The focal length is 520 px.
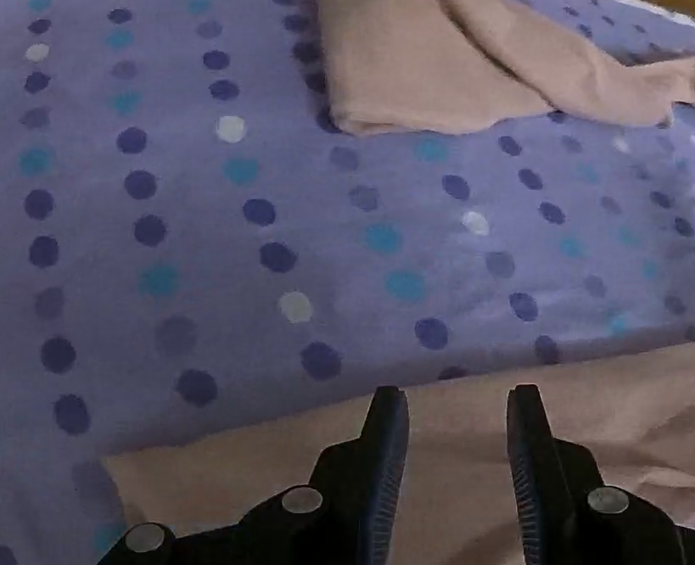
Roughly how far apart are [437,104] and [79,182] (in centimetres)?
15.5

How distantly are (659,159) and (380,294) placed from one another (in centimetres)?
20.5

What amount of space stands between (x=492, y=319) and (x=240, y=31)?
6.82 inches

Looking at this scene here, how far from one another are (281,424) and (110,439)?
0.054 meters

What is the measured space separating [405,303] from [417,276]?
0.042 ft

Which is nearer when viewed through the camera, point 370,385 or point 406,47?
point 370,385

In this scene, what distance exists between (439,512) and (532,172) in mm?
161

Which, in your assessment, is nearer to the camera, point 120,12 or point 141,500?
point 141,500

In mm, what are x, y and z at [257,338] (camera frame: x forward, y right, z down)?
(170, -30, 18)

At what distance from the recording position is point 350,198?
0.202 m

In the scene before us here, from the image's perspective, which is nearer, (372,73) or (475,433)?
(475,433)

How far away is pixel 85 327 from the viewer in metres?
0.157

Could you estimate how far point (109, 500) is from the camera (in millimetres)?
136

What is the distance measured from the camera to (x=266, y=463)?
0.146 metres

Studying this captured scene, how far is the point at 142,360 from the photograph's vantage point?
15.7cm

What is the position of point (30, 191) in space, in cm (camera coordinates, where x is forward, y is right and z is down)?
(17.0, -12.2, -3.2)

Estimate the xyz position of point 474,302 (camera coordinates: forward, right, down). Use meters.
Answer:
(0.194, 0.048, 0.008)

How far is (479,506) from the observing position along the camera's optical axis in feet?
0.498

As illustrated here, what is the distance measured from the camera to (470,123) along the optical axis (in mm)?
229

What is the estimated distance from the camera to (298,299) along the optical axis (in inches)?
7.06

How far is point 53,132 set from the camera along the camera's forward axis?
0.595 feet
